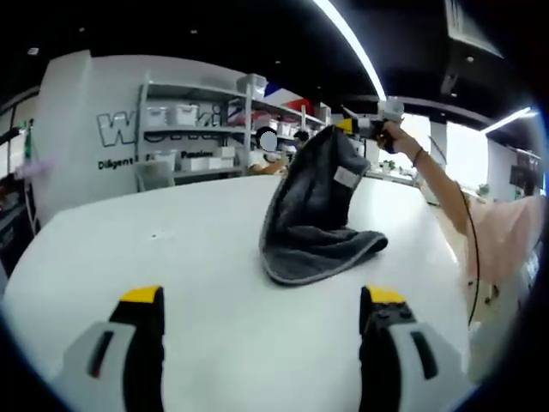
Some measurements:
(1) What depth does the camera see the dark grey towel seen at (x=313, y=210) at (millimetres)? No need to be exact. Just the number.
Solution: 350
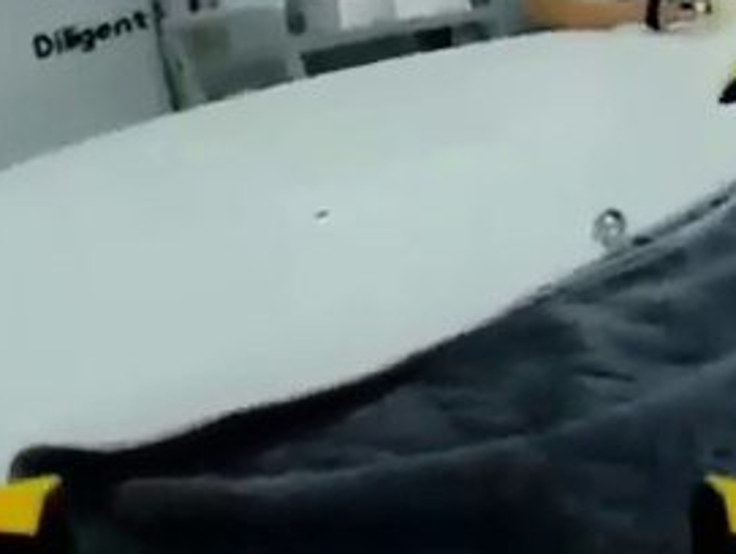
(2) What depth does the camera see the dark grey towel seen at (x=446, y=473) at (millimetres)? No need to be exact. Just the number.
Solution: 178
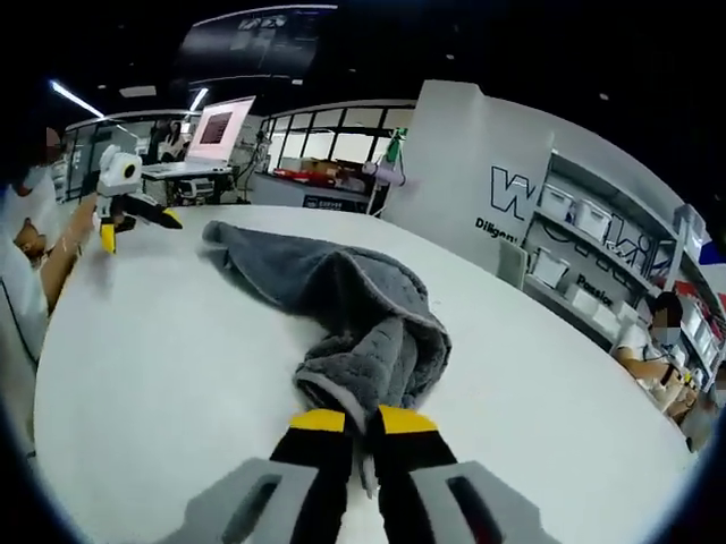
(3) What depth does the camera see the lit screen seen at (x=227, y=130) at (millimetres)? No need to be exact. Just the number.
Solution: 519
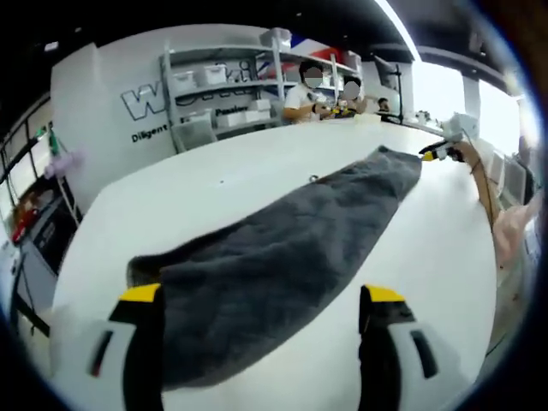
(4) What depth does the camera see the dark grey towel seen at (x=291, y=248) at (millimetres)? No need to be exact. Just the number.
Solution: 189
